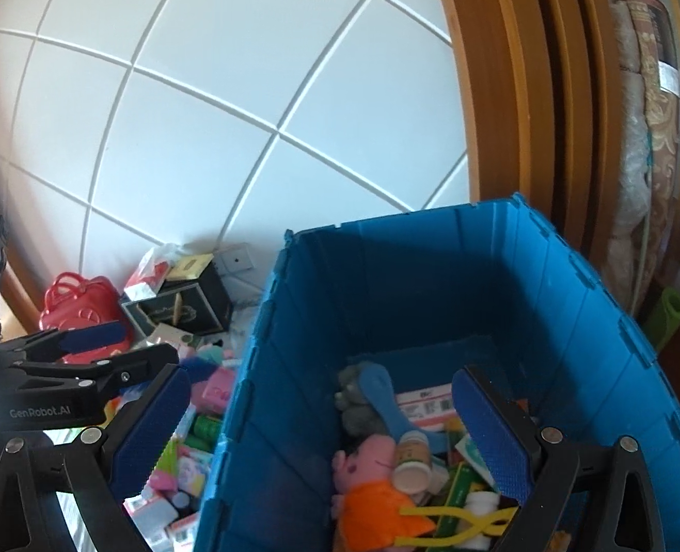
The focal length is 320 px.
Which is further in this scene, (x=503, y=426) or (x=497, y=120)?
(x=497, y=120)

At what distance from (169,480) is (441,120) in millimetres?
948

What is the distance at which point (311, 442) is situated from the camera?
0.369 m

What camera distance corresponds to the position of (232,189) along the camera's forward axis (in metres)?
0.747

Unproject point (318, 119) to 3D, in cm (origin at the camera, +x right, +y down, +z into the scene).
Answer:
(-4.5, -36.2, 67.3)

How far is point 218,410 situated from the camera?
527mm

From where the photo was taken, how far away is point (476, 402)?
0.093 m

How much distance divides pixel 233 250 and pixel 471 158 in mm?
660

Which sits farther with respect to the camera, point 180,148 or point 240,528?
point 180,148

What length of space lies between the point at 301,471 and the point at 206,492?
15.3cm

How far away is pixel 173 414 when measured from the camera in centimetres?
9.2

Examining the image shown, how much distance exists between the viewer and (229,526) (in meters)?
0.175

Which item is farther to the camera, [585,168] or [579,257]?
[585,168]

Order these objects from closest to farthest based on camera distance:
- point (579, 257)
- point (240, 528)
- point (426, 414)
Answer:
point (240, 528)
point (579, 257)
point (426, 414)

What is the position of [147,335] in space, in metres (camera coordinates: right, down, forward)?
(-0.565, 0.178, 0.805)

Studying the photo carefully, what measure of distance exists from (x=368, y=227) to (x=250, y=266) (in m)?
0.463

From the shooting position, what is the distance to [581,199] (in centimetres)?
65.8

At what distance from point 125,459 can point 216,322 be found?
79.5 centimetres

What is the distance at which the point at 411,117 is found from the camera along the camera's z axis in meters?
0.684

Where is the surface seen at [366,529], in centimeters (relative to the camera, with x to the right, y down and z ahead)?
(3.6, 29.8, 28.6)

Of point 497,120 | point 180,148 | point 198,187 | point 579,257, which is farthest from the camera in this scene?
point 198,187

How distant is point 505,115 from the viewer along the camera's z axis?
0.578 meters

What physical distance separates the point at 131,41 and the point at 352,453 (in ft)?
3.223
